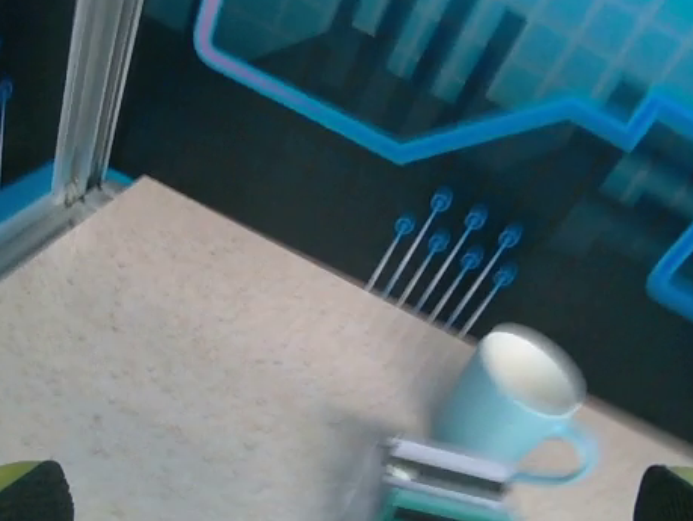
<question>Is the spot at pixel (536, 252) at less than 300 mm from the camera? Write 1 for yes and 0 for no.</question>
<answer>0</answer>
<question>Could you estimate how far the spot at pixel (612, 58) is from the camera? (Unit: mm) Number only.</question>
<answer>484</answer>
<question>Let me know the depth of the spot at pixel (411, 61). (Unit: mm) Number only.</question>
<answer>523</answer>
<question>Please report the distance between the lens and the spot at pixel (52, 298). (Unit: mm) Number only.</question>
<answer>433</answer>
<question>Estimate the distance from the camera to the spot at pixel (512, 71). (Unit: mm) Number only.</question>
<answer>506</answer>
